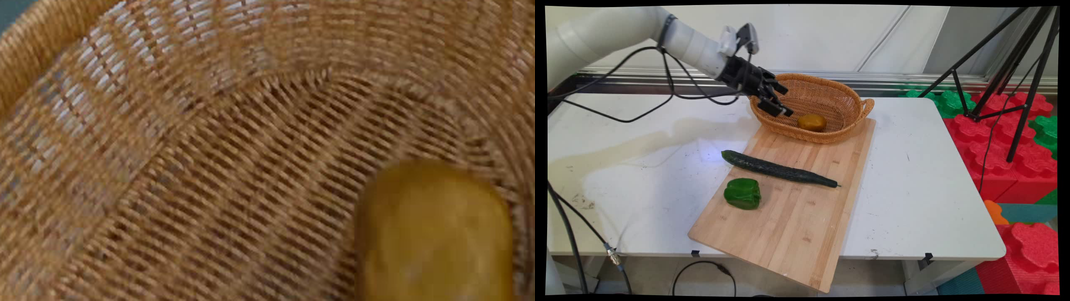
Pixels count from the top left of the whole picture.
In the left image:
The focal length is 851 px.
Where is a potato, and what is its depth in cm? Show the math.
Location: (438, 277)
Endpoints: (356, 289), (515, 279)
Size in the image = sqrt((515 - 356)**2 + (289 - 279)**2) = 159 px
Actual size ~ 5.5 cm
Distance from the camera = focal length * actual size / size in the image = 851 * 5.5 / 159 = 29.4 cm
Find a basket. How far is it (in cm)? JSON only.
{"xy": [116, 210], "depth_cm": 37.1}
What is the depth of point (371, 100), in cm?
39.5
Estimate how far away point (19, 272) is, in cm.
35.1
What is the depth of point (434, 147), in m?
0.380
